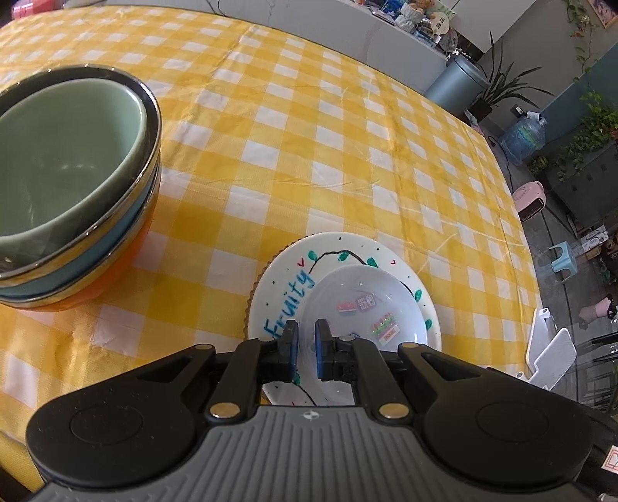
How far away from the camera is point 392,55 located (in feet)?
4.265

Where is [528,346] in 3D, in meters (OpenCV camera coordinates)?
(0.291, 0.117, 0.289)

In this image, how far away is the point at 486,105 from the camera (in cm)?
147.4

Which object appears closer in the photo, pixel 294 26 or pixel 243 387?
pixel 243 387

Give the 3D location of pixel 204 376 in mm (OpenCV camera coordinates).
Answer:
(-33, 36, 79)

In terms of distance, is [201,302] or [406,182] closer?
[201,302]

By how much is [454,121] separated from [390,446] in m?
0.600

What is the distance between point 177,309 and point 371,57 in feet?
5.638

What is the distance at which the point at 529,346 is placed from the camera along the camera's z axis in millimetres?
288

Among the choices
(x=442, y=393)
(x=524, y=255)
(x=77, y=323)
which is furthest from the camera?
(x=524, y=255)

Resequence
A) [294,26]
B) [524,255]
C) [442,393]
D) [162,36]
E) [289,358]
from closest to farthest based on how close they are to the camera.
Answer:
[442,393], [289,358], [162,36], [524,255], [294,26]

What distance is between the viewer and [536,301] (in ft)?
1.146

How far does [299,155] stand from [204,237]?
0.122 meters

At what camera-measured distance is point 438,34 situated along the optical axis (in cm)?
122.0

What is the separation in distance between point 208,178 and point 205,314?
0.345 ft

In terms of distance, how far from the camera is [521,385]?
0.193 ft

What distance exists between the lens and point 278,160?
243 millimetres

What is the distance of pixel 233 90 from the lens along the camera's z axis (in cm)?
26.2

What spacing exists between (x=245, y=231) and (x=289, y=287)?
56mm

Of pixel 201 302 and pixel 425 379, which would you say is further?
pixel 201 302

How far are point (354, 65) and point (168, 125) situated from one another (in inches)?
13.68

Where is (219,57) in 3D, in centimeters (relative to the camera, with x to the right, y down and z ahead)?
(-11.2, -24.8, 28.1)

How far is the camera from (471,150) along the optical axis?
450mm
